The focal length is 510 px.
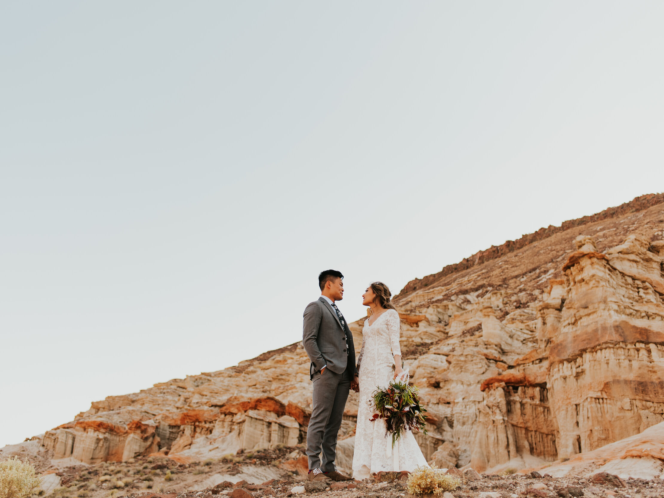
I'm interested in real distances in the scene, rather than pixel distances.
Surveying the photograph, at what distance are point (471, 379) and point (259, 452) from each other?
9296 millimetres

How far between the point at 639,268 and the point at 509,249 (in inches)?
2202

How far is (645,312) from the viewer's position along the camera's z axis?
14.9 meters

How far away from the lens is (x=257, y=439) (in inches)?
739

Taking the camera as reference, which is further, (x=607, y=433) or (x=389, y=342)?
(x=607, y=433)

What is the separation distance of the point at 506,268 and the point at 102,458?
3765cm

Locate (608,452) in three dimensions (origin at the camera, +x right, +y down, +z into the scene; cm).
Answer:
(494, 363, 914)

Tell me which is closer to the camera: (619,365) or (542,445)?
(619,365)

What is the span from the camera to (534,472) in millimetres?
7023

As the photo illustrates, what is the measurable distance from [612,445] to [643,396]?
430 centimetres

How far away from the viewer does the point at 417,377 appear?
76.3 ft

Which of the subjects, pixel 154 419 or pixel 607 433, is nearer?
pixel 607 433

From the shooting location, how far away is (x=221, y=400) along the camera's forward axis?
88.3 feet

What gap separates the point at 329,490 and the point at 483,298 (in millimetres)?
31730

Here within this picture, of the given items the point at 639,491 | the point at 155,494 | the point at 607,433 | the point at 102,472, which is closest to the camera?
the point at 639,491

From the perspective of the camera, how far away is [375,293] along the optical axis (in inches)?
257

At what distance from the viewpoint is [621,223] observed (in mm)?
45990

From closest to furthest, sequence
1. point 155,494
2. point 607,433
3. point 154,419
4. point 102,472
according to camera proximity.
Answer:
point 155,494, point 607,433, point 102,472, point 154,419

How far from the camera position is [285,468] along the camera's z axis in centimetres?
1561

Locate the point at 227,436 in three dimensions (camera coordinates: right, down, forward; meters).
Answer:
(-4.08, 7.37, 19.89)

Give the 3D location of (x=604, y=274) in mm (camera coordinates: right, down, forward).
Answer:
(8586, 804, 16141)

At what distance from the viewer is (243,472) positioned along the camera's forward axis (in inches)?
585

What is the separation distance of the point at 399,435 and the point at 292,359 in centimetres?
3017
